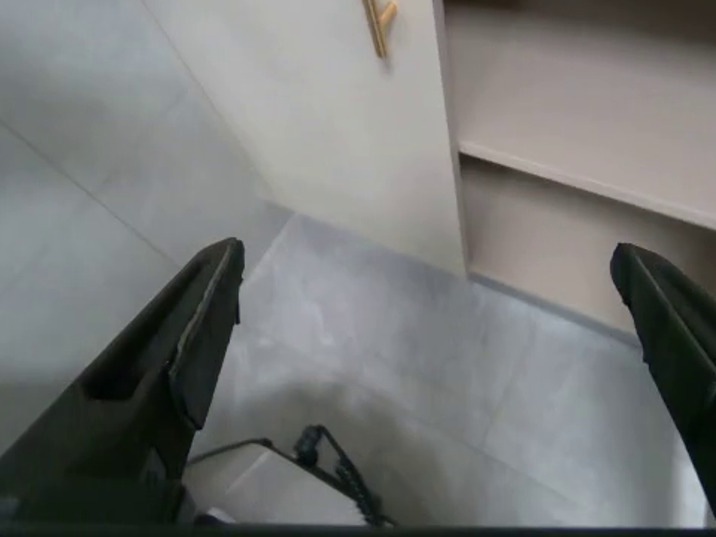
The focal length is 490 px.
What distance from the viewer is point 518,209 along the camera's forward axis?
85.9cm

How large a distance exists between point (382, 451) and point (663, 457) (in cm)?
43.9

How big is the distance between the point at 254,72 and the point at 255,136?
0.164 m

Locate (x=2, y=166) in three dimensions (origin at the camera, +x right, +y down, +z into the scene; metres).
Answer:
(-0.402, -0.116, 0.588)

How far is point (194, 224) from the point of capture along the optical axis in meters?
0.848

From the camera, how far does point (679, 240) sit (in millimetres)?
750

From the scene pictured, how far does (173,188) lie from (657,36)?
712 millimetres

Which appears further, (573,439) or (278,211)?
(278,211)

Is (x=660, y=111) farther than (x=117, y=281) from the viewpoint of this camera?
No

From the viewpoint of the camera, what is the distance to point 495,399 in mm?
815

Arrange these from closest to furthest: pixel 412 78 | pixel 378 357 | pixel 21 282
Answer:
pixel 412 78 → pixel 21 282 → pixel 378 357

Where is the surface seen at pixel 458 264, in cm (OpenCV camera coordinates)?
(15.7, -0.6, 75.3)

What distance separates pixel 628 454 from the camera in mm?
728

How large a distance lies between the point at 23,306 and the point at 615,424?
0.872 meters

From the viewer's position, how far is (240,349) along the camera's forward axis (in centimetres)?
97.4

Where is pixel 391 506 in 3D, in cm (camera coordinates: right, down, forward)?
(5.6, 38.6, 79.5)

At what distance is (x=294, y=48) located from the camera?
524 mm

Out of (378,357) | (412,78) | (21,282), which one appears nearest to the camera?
(412,78)

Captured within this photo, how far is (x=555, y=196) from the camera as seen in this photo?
85.1 centimetres

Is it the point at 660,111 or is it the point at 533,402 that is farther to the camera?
the point at 533,402

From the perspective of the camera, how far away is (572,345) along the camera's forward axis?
82.1cm

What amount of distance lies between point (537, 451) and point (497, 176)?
48.2cm

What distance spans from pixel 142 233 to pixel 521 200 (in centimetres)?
63.1
